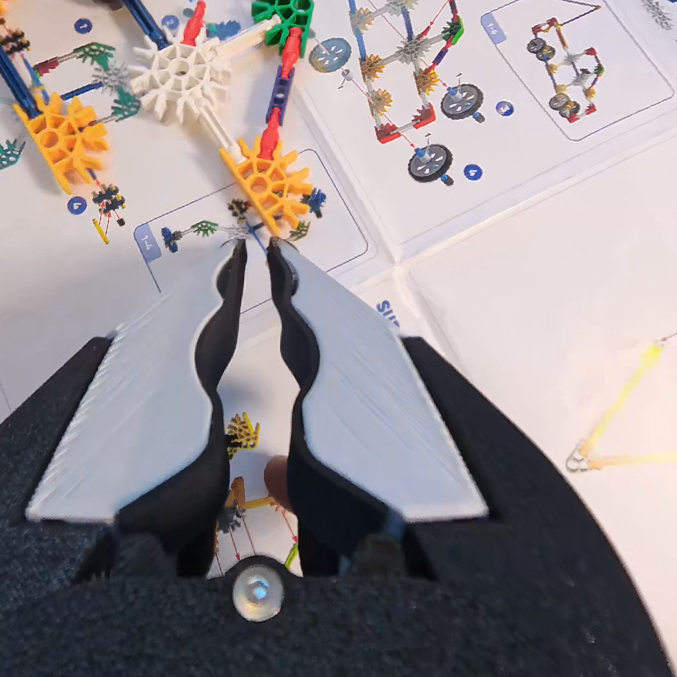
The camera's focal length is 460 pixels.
The picture puts the yellow connector at 267,182 at a depth of 15.7 cm.
The picture puts the spot at pixel 299,185 at a depth of 16.3 cm.
The picture puts the spot at pixel 149,427 at a depth of 7.3 cm.
The picture puts the spot at pixel 230,218 at a depth of 16.1 cm.
